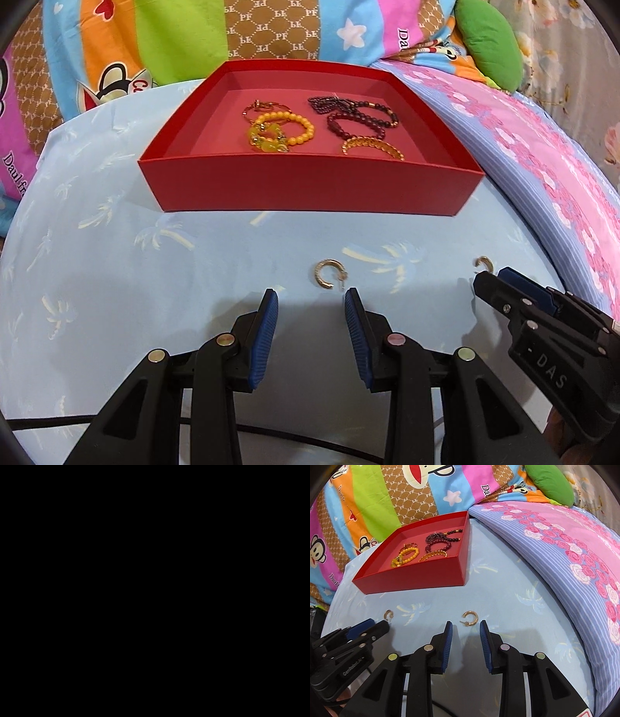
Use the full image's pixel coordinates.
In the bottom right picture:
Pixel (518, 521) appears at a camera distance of 20 cm.
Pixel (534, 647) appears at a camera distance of 10 cm.
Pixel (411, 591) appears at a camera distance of 18 cm.
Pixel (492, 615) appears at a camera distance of 13 cm.
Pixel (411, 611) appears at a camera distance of 16 cm.
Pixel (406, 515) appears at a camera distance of 30 cm.
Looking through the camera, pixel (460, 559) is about 14 cm away.
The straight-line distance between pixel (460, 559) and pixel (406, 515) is 34 cm.
